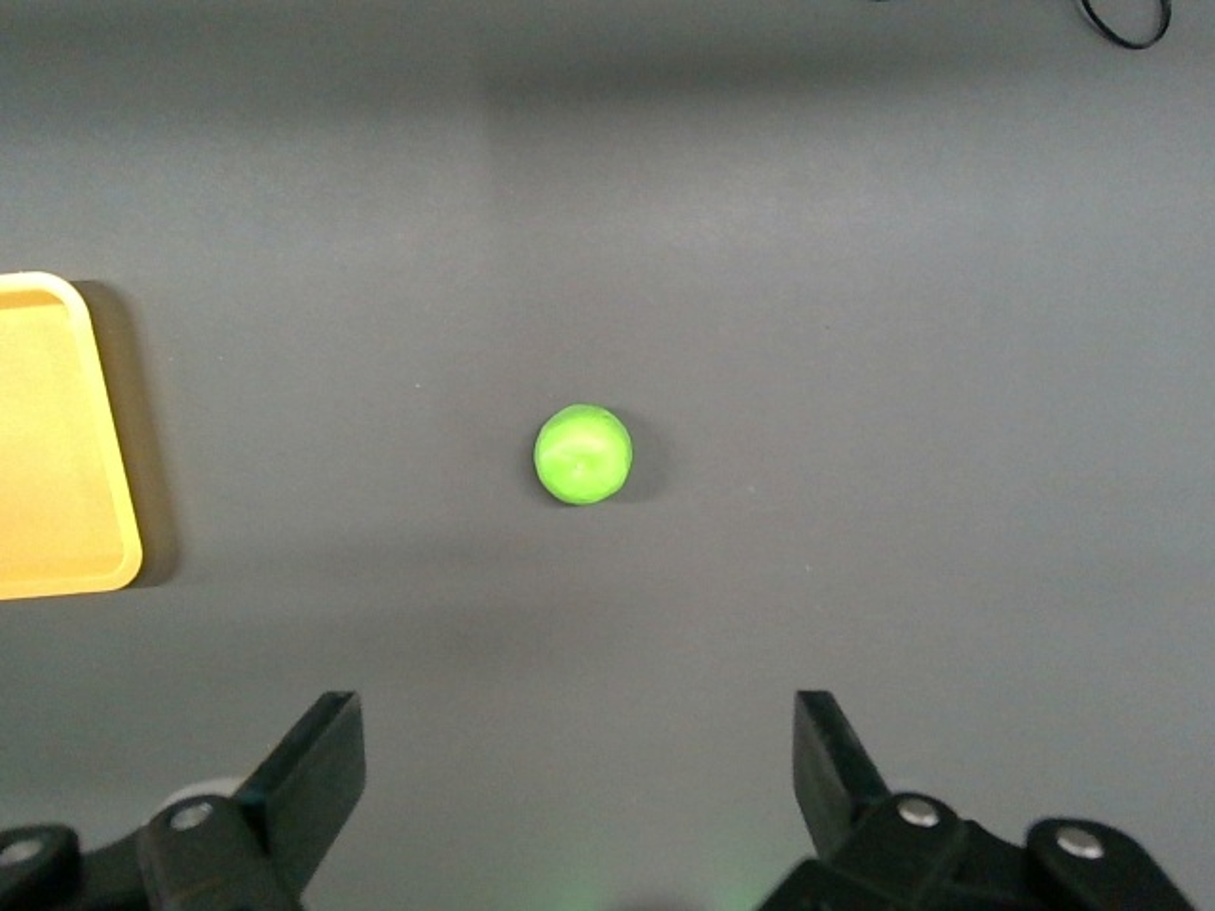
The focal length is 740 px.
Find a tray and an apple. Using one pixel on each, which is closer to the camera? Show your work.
Tray: pixel (48, 437), depth ≈ 62.0 cm
Apple: pixel (583, 458), depth ≈ 55.2 cm
Depths: 55.2 < 62.0
Closer: apple
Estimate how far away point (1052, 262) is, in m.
0.59
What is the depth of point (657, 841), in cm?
69.7
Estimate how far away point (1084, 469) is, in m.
0.62
